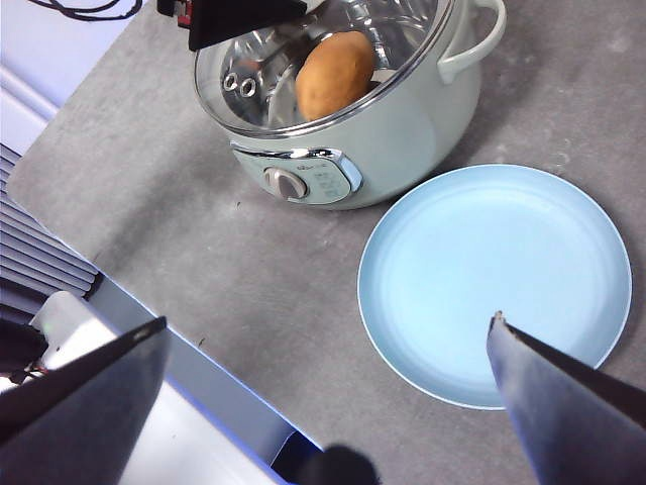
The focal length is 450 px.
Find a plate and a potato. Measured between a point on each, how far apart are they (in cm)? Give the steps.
Plate: pixel (495, 284), depth ≈ 36.7 cm
Potato: pixel (333, 74), depth ≈ 40.2 cm
Gap across the image ≈ 22.4 cm
Depth gap = 40.2 - 36.7 = 3.5 cm
Total distance = √(gap across the image² + depth gap²) = √(22.4² + 3.5²) = 22.7 cm
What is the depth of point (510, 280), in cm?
36.3
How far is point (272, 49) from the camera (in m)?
0.46
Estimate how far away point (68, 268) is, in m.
1.49
